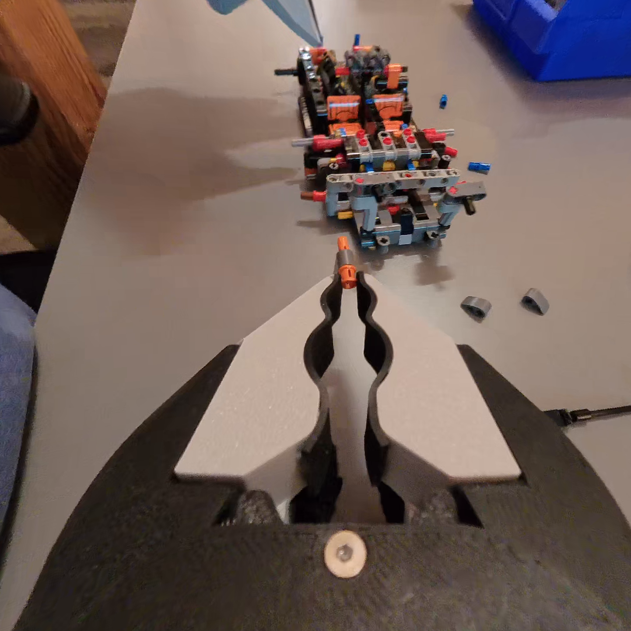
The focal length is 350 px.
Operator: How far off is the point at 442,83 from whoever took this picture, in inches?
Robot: 12.5 inches.
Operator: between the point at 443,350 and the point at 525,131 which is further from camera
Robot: The point at 525,131.
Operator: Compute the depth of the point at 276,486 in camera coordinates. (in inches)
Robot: 2.7 inches.
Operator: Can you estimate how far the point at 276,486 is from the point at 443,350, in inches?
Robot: 2.0 inches.
